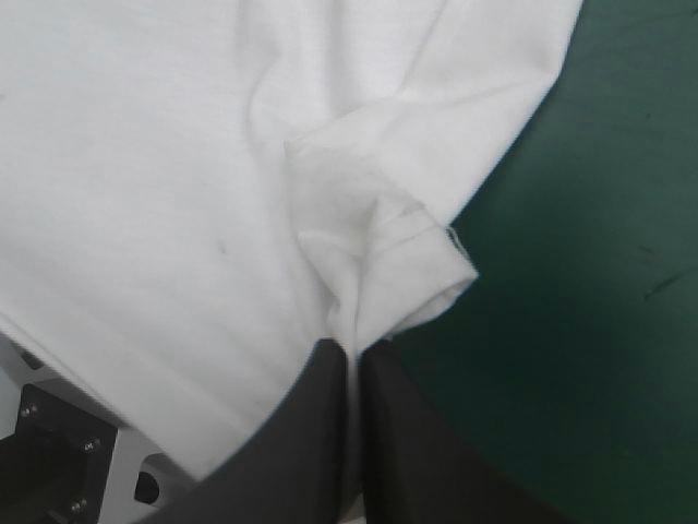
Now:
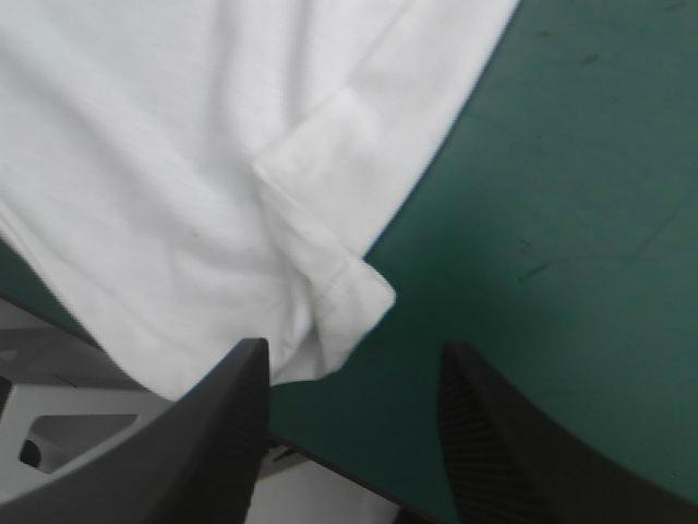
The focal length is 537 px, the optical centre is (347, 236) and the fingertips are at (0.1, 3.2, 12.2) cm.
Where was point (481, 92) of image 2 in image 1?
[570, 65]
